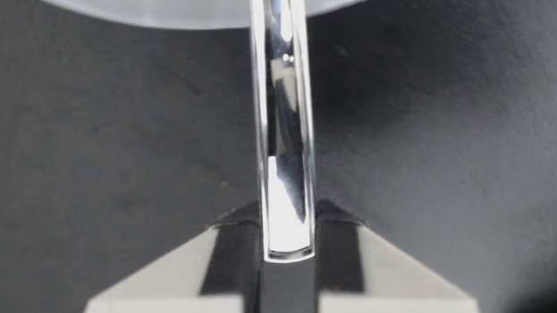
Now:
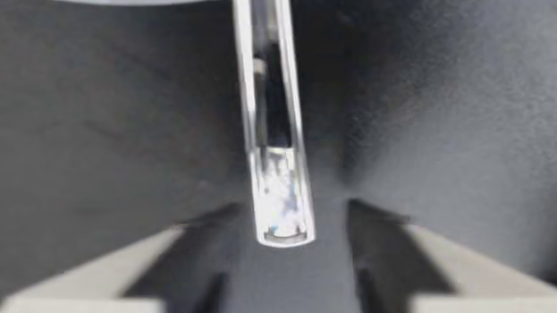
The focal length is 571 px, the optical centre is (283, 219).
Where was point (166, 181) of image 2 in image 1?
[192, 180]
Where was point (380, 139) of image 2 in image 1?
[371, 154]
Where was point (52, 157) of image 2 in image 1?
[102, 154]
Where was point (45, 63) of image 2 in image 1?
[104, 75]
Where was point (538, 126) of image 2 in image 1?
[507, 150]
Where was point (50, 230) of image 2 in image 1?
[94, 217]
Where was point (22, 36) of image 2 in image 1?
[89, 53]
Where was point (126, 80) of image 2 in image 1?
[166, 93]
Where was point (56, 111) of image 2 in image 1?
[109, 115]
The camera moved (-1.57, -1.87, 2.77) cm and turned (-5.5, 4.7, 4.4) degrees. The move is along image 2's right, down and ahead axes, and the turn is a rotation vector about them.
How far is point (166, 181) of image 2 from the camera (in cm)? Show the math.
In image 1: (192, 180)
Lens distortion: small
Corrected for the turn = (192, 180) rotated by (5.5, -4.7, -4.4) degrees = (137, 132)
Parallax in y = 132 - 181 = -49 px
Pixels from centre = 132 - 219 = -87 px
Depth = (focal length × move down - pixels from centre × move ahead) / parallax = (571 × (-1.87) - (-87) × 2.77) / (-49) = (-1067.77 - (-240.99)) / (-49) = -826.78 / (-49) = 16.9 cm
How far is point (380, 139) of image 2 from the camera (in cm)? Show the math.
In image 1: (371, 154)
Lens distortion: small
Corrected for the turn = (371, 154) rotated by (5.5, -4.7, -4.4) degrees = (317, 94)
Parallax in x = 317 - 380 = -63 px
Pixels from centre = 317 - 283 = 34 px
Depth = (focal length × move right - pixels from centre × move ahead) / parallax = (571 × (-1.57) - 34 × 2.77) / (-63) = (-896.47 - 94.18) / (-63) = -990.65 / (-63) = 15.7 cm
